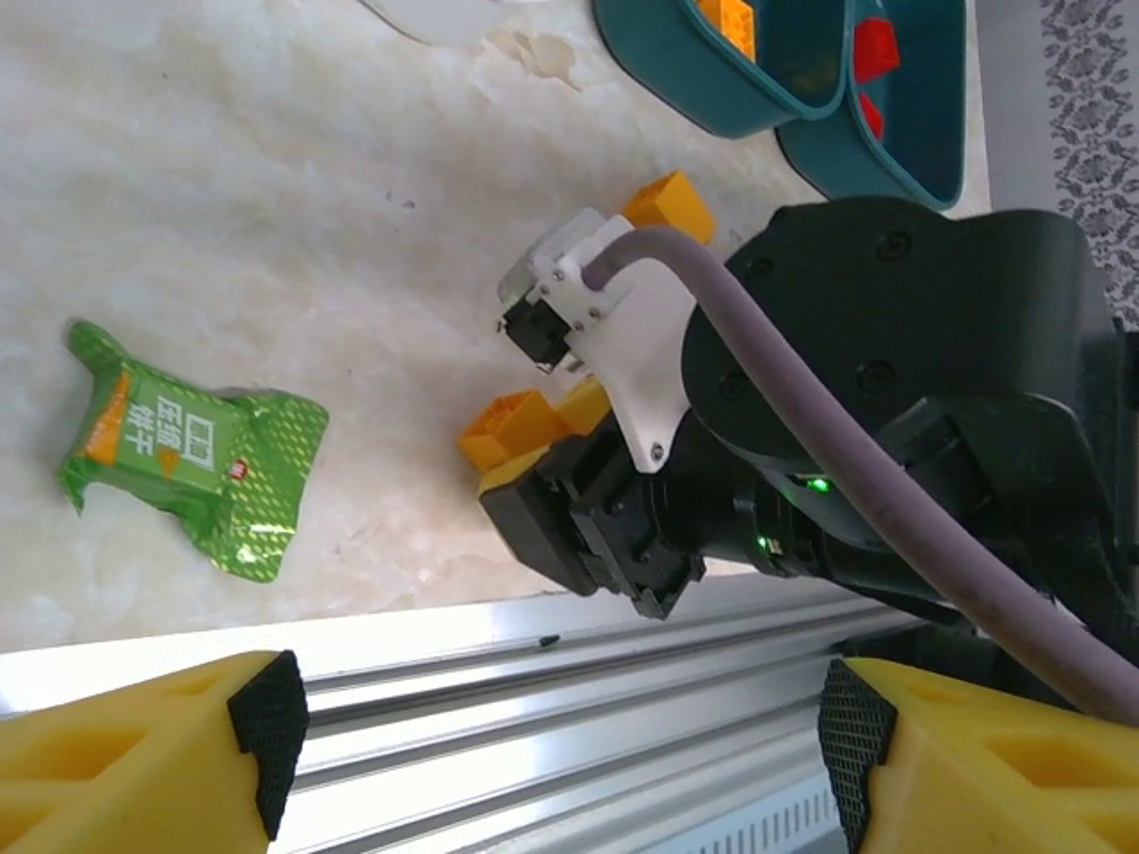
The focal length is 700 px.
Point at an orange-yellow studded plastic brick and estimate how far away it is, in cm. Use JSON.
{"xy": [670, 200], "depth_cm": 36.7}
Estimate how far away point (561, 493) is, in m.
0.243
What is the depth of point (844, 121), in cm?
44.2
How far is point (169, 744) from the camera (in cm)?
6.5
